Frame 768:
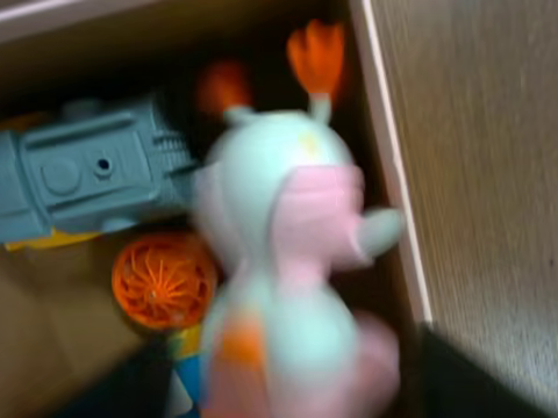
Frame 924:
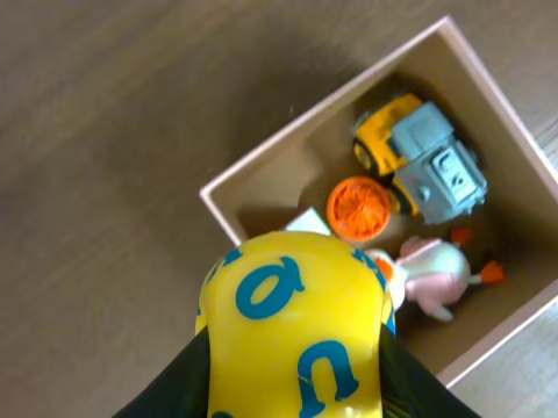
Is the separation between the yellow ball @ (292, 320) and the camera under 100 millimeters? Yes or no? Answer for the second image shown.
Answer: Yes.
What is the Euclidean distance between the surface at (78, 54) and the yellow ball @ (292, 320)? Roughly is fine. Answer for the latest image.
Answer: It's about 336 millimeters.
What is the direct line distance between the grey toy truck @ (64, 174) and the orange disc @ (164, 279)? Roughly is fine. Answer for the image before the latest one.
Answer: Best guess: 73 millimeters.
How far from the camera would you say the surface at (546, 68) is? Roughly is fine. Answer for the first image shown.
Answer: Looks like 187 millimeters.
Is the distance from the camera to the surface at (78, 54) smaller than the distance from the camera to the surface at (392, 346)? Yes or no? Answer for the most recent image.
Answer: No.
